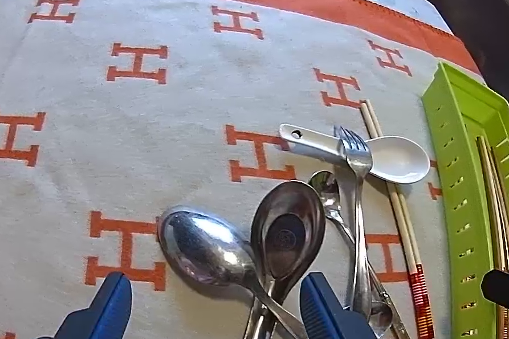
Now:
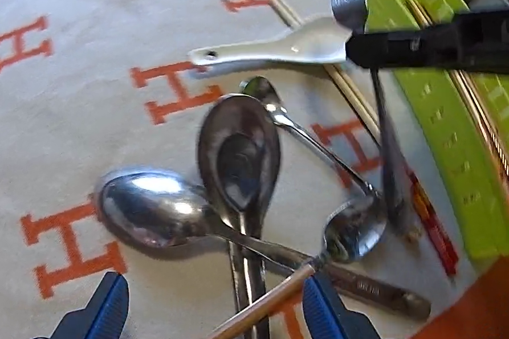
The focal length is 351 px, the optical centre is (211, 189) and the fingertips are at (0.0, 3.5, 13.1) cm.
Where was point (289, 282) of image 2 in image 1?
out of view
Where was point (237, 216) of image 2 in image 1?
[270, 280]
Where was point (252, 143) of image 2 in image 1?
[301, 226]
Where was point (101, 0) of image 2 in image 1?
[219, 52]
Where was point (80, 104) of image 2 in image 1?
[174, 138]
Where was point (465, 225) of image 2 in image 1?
out of view
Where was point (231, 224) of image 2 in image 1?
[262, 284]
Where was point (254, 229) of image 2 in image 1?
[279, 296]
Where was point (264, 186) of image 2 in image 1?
[299, 264]
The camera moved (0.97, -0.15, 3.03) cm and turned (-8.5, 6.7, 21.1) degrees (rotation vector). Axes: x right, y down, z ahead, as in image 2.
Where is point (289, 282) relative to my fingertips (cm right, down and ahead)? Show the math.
Same point in image 1: out of view, so can't triangulate
Depth: about 16.7 cm
Right of the camera: about 3.9 cm
Down from the camera: about 4.7 cm
From the fingertips = (right, down, depth) - fingertips = (3.9, 4.7, 16.7) - (0.0, 3.5, 13.1) = (3.9, 1.2, 3.6) cm
Is that point where the fingertips would close? no
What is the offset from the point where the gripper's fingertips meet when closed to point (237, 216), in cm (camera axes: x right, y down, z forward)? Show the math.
Same point in image 1: (270, 280)
Lens distortion: too large to triangulate
Depth: about 17.4 cm
Right of the camera = (x - centre x) * depth / focal length = (237 - 211) * 17.4 / 351 = 1.3 cm
Down from the camera = (y - centre y) * depth / focal length = (216 - 189) * 17.4 / 351 = 1.3 cm
From the fingertips = (right, down, depth) - fingertips = (1.3, 1.3, 17.4) - (0.0, 3.5, 13.1) = (1.3, -2.2, 4.3) cm
Is that point where the fingertips would close? no
